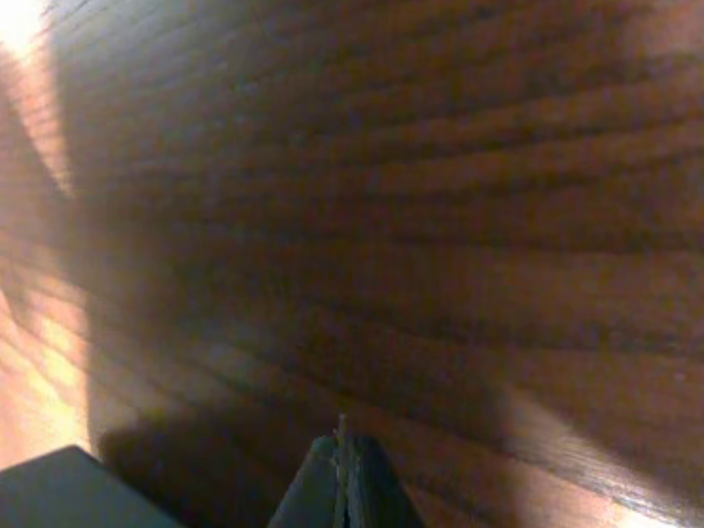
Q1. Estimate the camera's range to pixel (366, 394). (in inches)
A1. Roughly 5.0 in

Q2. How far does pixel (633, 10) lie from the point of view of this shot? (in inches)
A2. Roughly 3.1 in

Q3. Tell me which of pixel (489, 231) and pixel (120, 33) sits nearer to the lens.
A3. Pixel (489, 231)

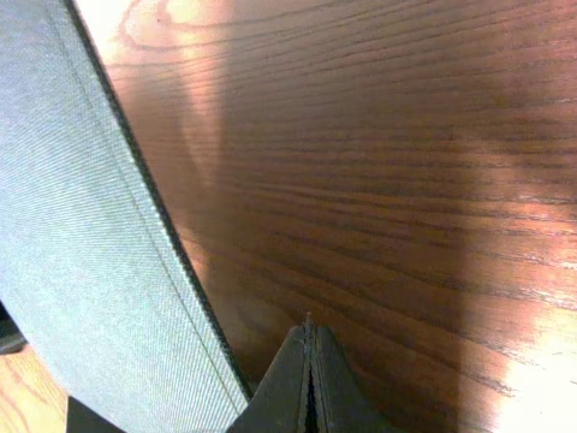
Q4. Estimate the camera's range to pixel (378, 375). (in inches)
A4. Roughly 7.3 in

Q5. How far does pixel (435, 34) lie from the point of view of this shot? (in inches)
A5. Roughly 6.9 in

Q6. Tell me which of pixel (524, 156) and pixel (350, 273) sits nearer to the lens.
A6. Pixel (524, 156)

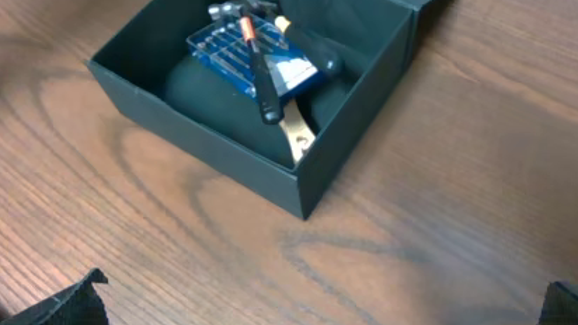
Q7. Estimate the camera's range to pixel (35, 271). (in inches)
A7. Roughly 14.4 in

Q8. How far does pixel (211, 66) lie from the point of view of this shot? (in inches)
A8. Roughly 16.5 in

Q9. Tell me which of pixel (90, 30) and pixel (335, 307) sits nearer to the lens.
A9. Pixel (335, 307)

